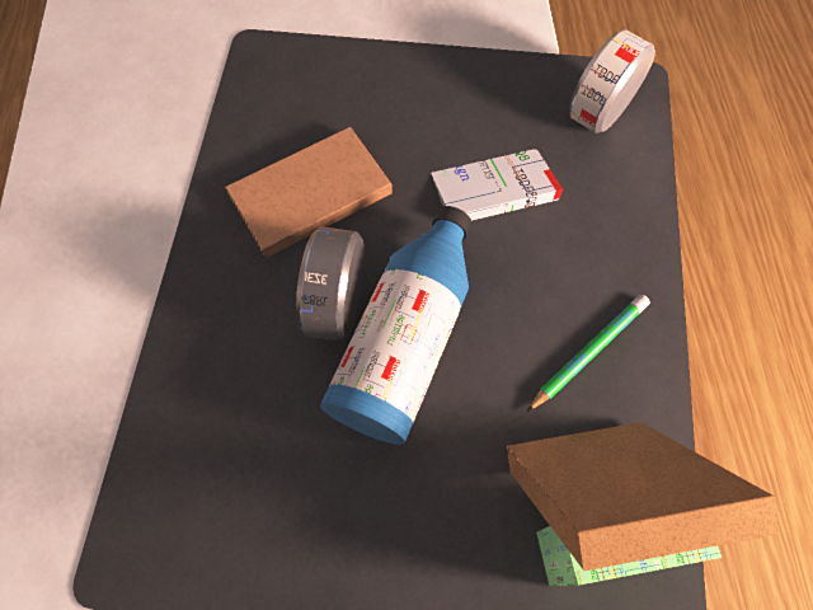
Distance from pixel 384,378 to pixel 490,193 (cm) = 21.3
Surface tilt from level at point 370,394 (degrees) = 3
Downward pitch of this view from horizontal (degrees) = 66
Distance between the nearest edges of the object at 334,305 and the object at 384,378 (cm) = 0.6
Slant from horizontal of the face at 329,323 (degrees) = 68
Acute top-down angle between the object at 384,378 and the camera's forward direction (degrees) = 23
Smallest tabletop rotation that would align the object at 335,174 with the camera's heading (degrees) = 59
